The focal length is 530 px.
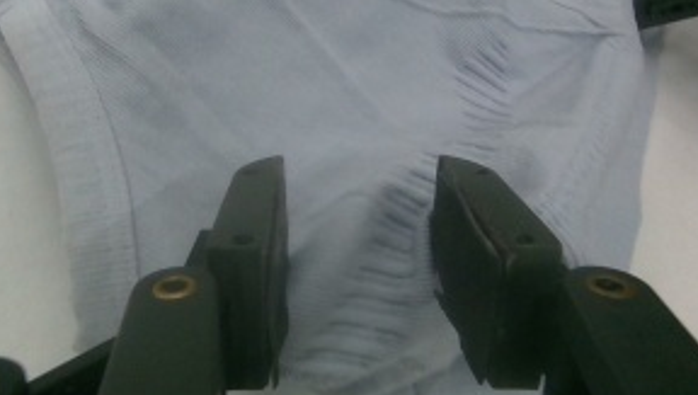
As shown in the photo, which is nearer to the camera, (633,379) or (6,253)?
(633,379)

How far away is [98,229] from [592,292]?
86 millimetres

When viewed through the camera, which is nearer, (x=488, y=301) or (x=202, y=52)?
(x=488, y=301)

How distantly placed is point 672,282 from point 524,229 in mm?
148

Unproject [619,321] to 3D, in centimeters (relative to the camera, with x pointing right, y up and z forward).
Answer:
(3.2, -1.5, 6.5)

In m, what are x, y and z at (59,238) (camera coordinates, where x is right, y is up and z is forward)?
(-0.074, -0.011, 0.130)

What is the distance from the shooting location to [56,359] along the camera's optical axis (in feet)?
0.360

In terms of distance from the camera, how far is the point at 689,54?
273mm

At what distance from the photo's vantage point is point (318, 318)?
0.115 meters

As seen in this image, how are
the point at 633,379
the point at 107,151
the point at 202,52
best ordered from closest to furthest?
the point at 633,379, the point at 107,151, the point at 202,52

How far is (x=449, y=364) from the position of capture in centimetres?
12.7

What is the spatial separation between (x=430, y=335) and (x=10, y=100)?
131 millimetres

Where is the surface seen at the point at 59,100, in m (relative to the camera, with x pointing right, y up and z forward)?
(-0.065, 0.022, 0.113)

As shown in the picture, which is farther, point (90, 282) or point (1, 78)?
point (1, 78)

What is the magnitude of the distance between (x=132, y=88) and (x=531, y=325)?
0.102 meters

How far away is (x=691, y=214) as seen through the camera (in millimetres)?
217

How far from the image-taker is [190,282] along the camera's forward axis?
0.071m

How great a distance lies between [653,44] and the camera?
0.266 meters

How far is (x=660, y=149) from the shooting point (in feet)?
0.755

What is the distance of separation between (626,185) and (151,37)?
0.176 metres

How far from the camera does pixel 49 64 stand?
118mm

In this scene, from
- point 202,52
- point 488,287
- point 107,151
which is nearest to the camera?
point 488,287
